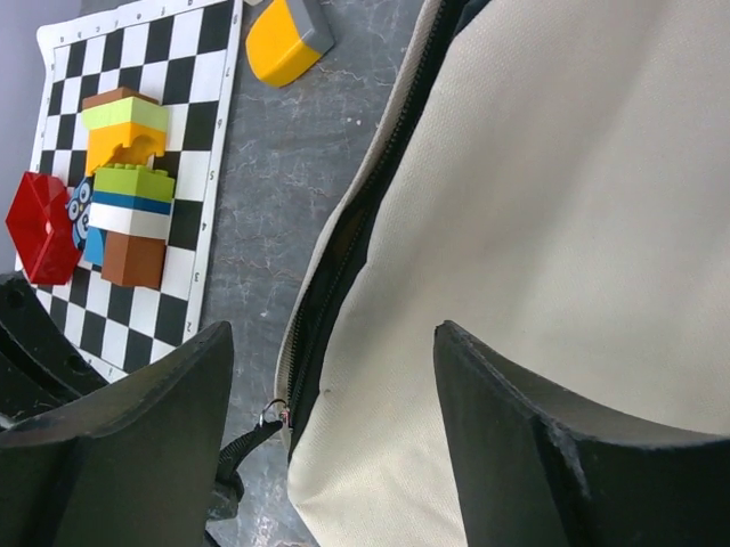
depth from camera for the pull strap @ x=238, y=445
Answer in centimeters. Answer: about 19.5 centimetres
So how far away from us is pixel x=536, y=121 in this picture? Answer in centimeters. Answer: about 18.9 centimetres
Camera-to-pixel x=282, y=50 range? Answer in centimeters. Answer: about 29.1 centimetres
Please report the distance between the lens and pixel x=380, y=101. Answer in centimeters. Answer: about 27.6 centimetres
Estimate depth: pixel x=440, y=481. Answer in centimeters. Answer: about 22.6 centimetres
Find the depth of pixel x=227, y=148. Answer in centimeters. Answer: about 34.4 centimetres
